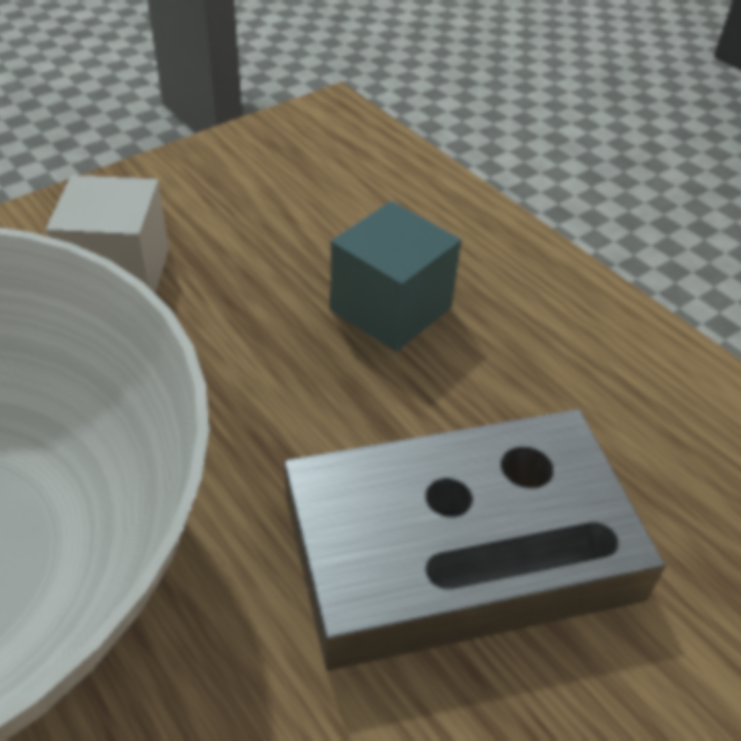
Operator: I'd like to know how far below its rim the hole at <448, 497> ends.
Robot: Approximately 18 mm
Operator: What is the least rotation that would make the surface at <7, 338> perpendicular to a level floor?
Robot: Approximately 35 deg
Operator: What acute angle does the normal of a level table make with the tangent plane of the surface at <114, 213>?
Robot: Approximately 90 deg
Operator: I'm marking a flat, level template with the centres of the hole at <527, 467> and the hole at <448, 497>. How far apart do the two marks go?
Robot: Approximately 29 mm
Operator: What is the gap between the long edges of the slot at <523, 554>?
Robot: Approximately 13 mm
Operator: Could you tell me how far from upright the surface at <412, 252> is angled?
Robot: Approximately 90 deg
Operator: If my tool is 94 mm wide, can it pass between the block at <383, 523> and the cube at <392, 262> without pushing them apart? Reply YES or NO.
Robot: NO
